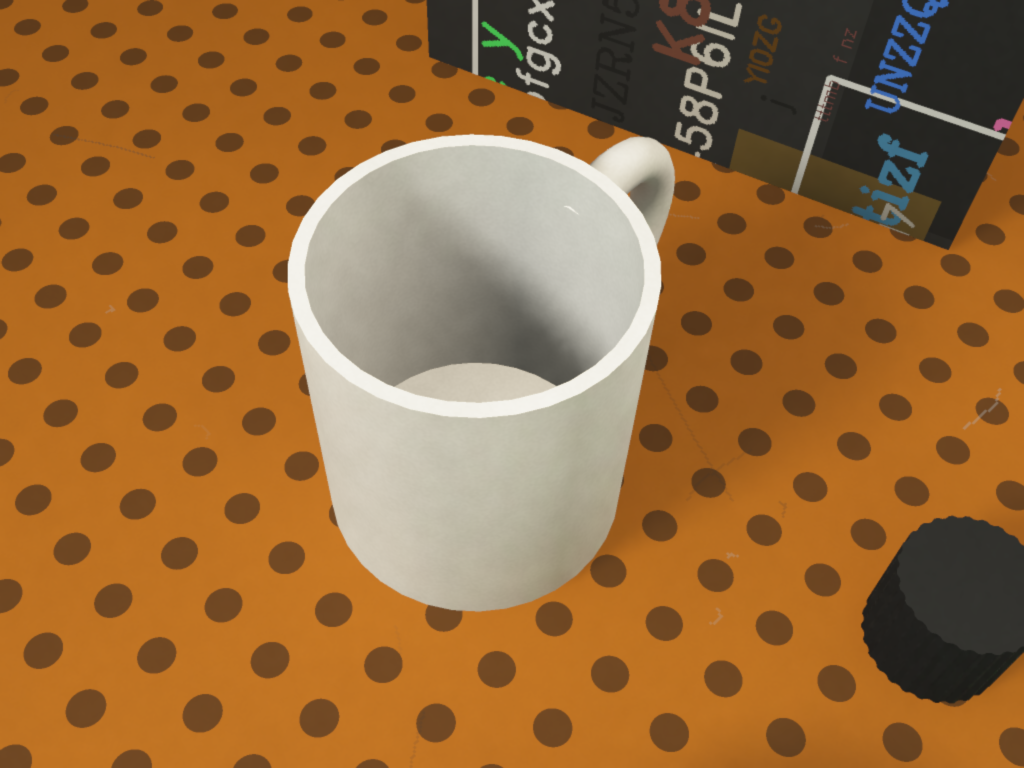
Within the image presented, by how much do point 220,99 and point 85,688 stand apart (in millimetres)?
184

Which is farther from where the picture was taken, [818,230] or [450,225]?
[818,230]

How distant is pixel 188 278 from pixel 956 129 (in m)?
0.202

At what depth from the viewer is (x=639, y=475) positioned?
0.900 feet

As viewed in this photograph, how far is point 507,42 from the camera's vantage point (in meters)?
0.340

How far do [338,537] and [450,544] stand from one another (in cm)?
4.5

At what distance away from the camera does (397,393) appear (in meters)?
0.193

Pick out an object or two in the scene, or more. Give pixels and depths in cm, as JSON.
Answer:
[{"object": "cap", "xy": [948, 610], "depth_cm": 22.7}]

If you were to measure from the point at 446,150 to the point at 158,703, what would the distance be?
129mm

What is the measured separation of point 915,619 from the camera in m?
0.227

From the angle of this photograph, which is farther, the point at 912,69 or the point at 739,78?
the point at 739,78

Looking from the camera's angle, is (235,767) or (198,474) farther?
(198,474)

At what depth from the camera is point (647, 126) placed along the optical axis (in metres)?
0.338

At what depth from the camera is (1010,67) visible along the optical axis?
27.0 centimetres

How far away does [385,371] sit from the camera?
27.5 centimetres

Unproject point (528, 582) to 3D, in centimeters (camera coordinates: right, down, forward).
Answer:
(0.4, 4.2, 24.6)

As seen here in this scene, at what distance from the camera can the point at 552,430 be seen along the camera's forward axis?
7.85 inches

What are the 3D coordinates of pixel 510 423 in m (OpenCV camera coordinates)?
(0.000, 0.007, 0.193)
